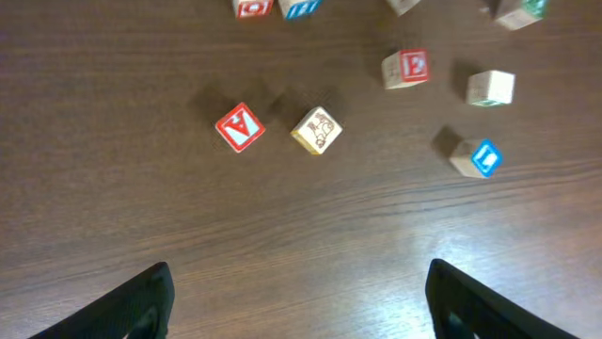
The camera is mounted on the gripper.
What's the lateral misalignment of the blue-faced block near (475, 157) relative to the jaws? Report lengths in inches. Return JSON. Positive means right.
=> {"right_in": 7.0}
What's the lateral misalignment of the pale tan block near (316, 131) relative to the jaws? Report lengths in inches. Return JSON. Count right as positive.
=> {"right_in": 0.5}
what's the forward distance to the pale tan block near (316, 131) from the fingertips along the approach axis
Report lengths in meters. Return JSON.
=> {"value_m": 0.184}
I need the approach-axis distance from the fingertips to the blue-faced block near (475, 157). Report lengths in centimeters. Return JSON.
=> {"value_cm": 21.5}
